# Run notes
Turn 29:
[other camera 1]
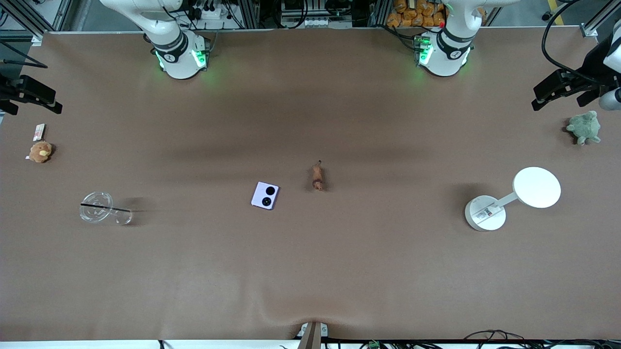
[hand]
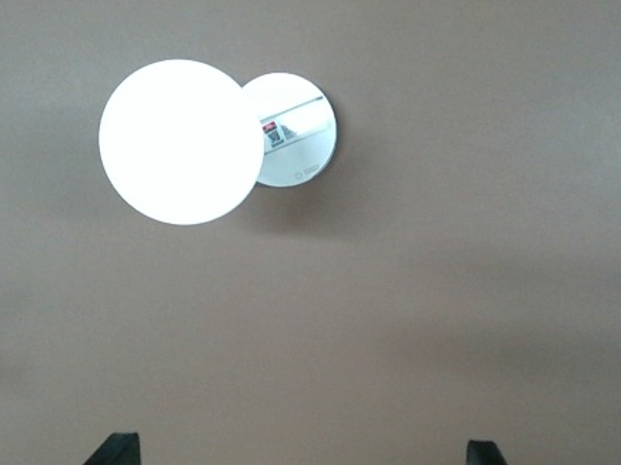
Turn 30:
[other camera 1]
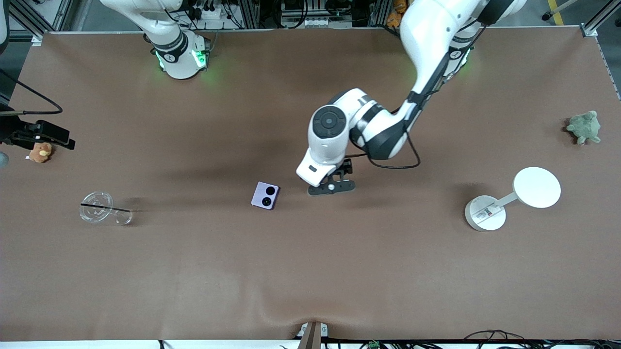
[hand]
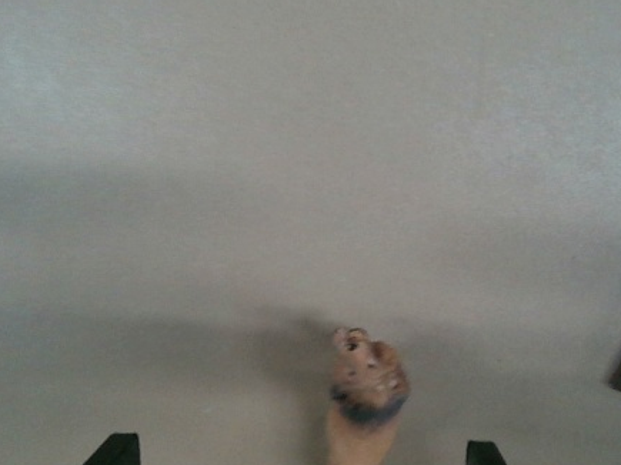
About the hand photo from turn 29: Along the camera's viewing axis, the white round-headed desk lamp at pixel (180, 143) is 0.408 metres out.
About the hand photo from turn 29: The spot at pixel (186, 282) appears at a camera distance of 0.650 metres.
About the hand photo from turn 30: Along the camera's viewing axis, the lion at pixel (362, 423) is 0.218 metres out.
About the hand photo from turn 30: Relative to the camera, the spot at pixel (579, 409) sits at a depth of 0.275 metres.
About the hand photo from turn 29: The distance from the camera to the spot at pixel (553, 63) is 0.594 metres.
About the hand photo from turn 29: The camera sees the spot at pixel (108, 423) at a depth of 0.676 metres.
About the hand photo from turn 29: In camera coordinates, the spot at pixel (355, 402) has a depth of 0.650 metres.
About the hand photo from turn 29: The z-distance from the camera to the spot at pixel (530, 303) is 0.623 metres.
